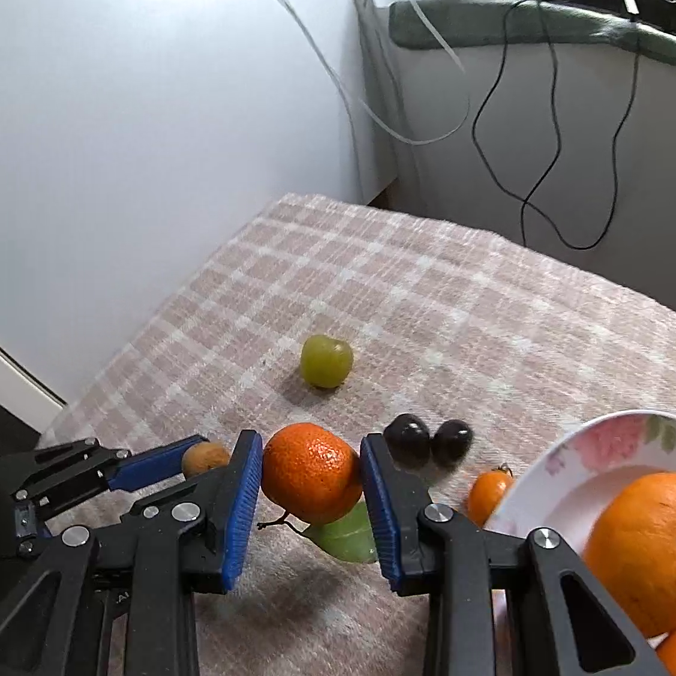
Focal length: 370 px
Measured across, the green plum comes to 0.032 m.
Between the green plum and the mandarin, the greater distance from the camera belongs to the green plum.
Looking at the green leaf and the small orange tomato-like fruit, the camera sits closer to the green leaf.
Seen from the camera, the flowered plate lies at a depth of 0.128 m.
